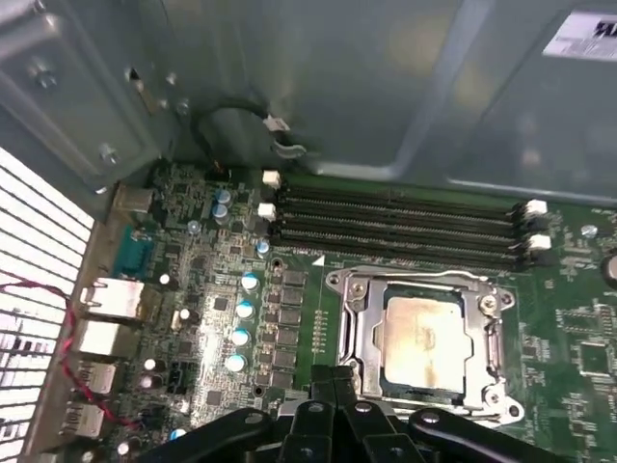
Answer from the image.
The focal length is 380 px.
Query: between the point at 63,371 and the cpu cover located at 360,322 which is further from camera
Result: The cpu cover located at 360,322.
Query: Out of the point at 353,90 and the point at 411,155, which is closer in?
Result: The point at 353,90.
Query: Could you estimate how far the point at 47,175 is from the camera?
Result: 144 millimetres.
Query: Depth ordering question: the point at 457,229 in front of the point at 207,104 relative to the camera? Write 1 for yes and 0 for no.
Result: 0
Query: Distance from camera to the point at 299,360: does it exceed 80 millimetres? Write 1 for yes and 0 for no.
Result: 1
